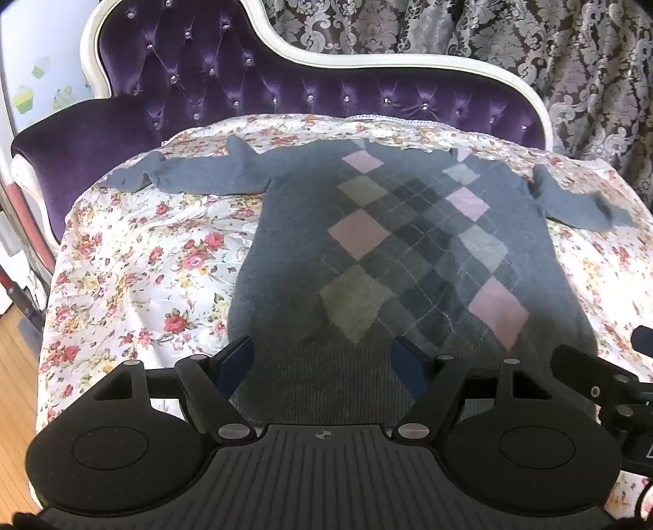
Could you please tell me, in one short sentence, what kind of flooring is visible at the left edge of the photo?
The floor at the left looks like light brown wood.
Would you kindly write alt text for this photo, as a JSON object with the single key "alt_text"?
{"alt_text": "A grey argyle sweater spread out on floral fabric in front of a tufted purple backrest, with a black robotic gripper in the foreground."}
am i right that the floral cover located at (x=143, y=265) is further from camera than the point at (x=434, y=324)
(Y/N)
Y.
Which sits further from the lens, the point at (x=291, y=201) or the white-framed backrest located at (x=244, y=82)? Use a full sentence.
Of the white-framed backrest located at (x=244, y=82) and the point at (x=291, y=201), the more distant from the viewpoint is the white-framed backrest located at (x=244, y=82).
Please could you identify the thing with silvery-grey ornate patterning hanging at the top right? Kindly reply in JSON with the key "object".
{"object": "curtain"}
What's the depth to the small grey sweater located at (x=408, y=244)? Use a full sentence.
The range from the camera to the small grey sweater located at (x=408, y=244) is 29.1 centimetres.
